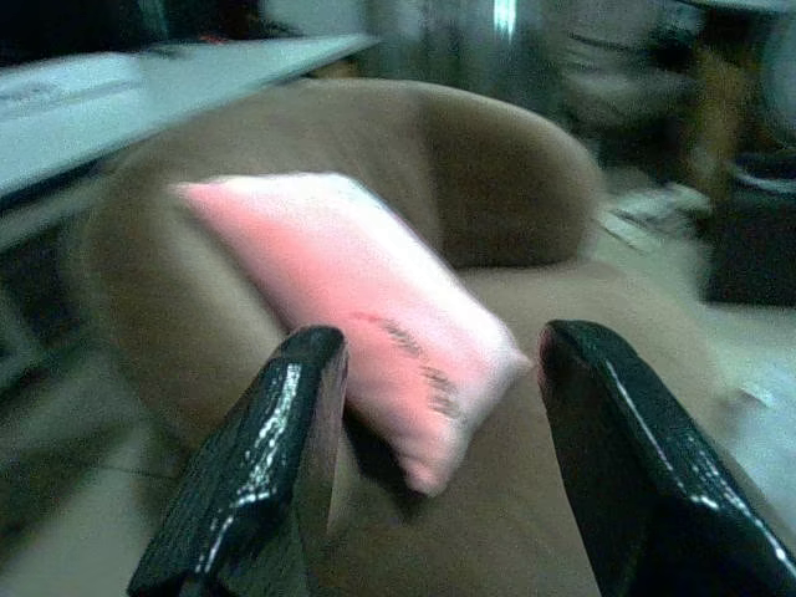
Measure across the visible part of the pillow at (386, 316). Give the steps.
True size ~ 35.0 cm
Opposite edges: (276, 177), (473, 425)
Apparent size = sqrt((473 - 276)**2 + (425 - 177)**2) = 317 px
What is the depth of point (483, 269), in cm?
95.2
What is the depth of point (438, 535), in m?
0.499
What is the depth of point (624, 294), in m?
0.848
